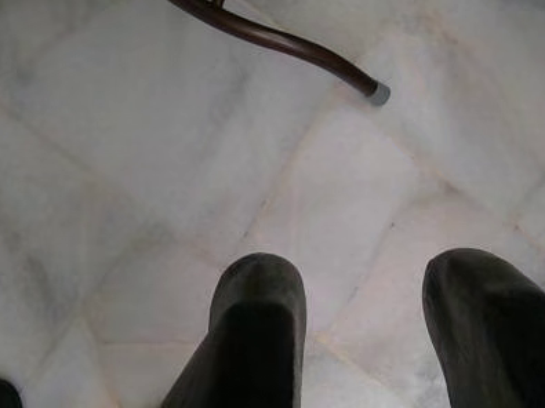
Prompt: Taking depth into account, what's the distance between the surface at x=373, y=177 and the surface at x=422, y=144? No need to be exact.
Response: ~75 millimetres

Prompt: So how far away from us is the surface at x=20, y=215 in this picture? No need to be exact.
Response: Close to 670 millimetres.

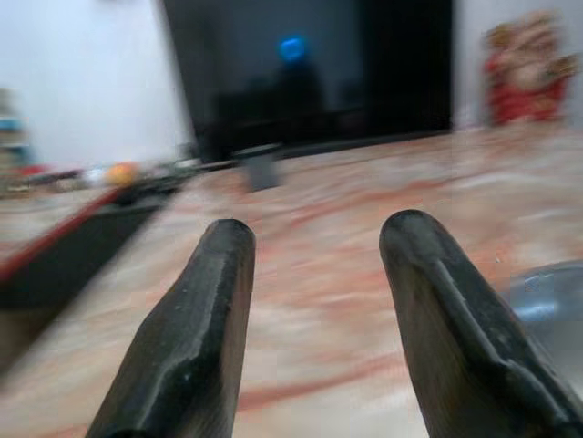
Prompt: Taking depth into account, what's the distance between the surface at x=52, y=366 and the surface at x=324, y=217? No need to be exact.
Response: ~346 millimetres

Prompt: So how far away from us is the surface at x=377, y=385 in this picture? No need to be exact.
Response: Close to 233 millimetres.

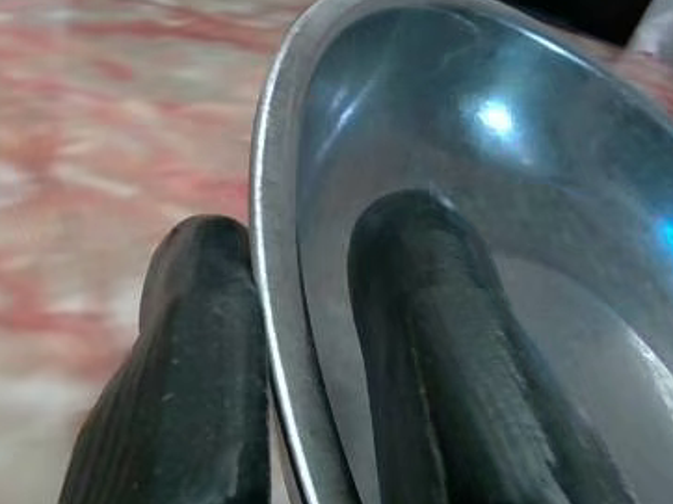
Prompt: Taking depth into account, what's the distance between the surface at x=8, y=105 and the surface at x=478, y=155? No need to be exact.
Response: ~235 millimetres

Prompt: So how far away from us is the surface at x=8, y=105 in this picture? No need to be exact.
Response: Close to 328 millimetres.

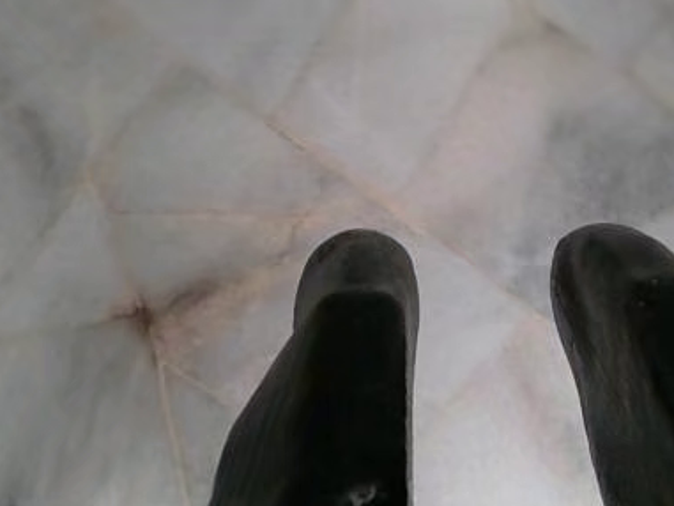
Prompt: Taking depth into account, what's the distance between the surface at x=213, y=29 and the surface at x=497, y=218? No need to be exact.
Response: ~328 millimetres

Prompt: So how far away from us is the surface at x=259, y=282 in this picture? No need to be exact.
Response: Close to 663 millimetres.

